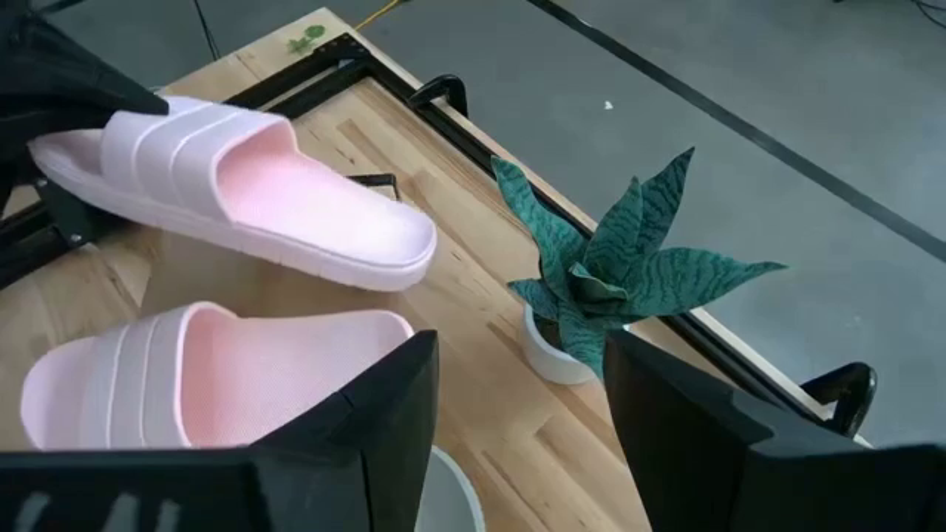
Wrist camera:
> Pushing the potted plant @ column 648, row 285 away from the pink slide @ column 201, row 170: right or left, camera view?
right
> If I poke the left side of the pink slide, as seen in the image, does it move closer to the potted plant?
yes
